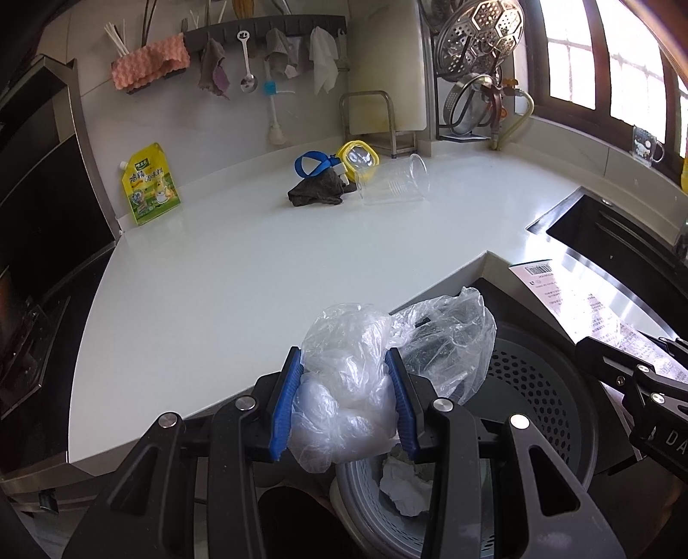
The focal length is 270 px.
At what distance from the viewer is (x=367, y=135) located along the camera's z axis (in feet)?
2.03

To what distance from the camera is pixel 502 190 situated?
38.7 cm

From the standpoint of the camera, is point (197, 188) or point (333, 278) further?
point (197, 188)

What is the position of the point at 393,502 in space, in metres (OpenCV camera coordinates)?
(0.075, 0.331, 0.303)

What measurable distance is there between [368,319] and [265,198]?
15.49 inches

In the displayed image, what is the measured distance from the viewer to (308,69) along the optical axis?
509 mm

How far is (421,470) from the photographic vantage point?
1.078 feet

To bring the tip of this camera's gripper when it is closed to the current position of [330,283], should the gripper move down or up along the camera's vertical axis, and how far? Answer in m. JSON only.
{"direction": "up", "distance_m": 0.039}

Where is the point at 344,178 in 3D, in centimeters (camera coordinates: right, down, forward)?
(0.0, -17.1, 38.8)

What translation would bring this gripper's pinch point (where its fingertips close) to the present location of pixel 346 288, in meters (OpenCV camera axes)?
(0.002, -0.034, 0.103)

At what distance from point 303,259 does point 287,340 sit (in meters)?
0.11

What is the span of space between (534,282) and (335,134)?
2.294 feet

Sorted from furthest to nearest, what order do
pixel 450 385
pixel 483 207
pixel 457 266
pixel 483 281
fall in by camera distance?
1. pixel 483 207
2. pixel 483 281
3. pixel 457 266
4. pixel 450 385

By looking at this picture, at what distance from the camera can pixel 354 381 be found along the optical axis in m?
0.10

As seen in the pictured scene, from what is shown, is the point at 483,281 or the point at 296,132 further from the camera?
the point at 296,132

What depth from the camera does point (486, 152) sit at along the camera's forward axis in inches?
23.84

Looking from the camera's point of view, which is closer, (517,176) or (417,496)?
(417,496)

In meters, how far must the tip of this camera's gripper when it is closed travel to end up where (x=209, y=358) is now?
0.12

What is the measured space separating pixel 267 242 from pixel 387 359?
0.822 ft

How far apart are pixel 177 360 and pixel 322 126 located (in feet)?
2.27

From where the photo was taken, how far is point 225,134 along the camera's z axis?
0.53 m

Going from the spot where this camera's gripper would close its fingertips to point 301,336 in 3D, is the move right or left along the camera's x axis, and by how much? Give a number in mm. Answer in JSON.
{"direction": "left", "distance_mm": 32}

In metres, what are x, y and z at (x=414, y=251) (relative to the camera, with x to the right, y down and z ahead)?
(0.072, -0.038, 0.266)

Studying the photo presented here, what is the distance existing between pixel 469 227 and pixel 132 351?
403 mm

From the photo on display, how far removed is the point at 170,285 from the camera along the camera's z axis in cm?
27.1

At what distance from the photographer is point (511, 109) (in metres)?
0.54

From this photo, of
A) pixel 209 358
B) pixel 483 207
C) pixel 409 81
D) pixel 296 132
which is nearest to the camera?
pixel 209 358
